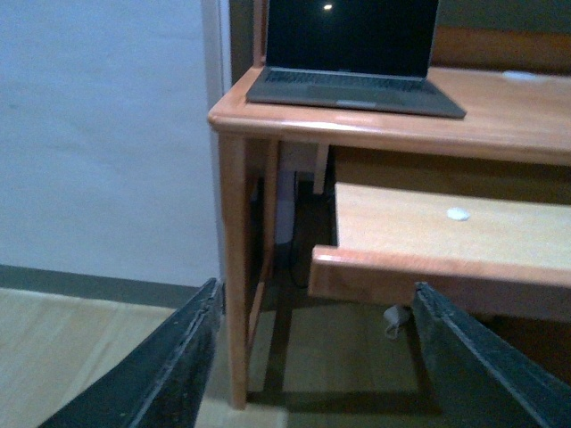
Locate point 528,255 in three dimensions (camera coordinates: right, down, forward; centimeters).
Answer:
(24.8, 3.7, 36.0)

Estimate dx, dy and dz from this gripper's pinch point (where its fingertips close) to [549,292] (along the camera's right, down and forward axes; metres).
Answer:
(0.220, 0.043, 0.205)

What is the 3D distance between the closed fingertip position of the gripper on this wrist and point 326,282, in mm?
227

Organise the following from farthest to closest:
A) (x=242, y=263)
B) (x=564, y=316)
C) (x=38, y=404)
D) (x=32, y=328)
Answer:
(x=32, y=328) > (x=38, y=404) > (x=242, y=263) > (x=564, y=316)

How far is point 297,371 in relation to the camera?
94.8cm

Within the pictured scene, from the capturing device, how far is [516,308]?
0.32 meters

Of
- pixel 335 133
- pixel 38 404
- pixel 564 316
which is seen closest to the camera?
pixel 564 316

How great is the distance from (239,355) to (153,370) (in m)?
0.73

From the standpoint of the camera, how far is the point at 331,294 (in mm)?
332

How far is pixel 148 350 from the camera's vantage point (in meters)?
0.07

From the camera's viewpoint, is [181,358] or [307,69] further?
[307,69]

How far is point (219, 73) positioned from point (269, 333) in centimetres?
71.3

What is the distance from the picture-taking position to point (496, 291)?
30.9 centimetres

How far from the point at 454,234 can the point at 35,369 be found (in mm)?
1041

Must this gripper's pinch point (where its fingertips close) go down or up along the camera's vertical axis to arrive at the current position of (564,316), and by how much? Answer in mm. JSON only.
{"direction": "down", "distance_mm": 68}

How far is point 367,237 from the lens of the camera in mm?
367

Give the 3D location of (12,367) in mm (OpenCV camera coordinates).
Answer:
(-698, 382, 905)

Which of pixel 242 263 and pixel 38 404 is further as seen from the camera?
pixel 38 404

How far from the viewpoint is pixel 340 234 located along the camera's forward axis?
0.37 m

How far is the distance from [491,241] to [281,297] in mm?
854

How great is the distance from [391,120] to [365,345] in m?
0.77

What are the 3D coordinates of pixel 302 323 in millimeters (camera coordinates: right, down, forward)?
(54, 316, 1081)

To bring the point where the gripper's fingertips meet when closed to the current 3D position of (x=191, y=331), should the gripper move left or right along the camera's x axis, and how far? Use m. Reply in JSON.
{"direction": "left", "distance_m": 0.029}

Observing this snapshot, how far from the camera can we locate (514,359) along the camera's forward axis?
2.73 inches

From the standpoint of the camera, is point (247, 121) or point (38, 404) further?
point (38, 404)

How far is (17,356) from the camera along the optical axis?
3.052 feet

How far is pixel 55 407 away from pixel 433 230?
0.94m
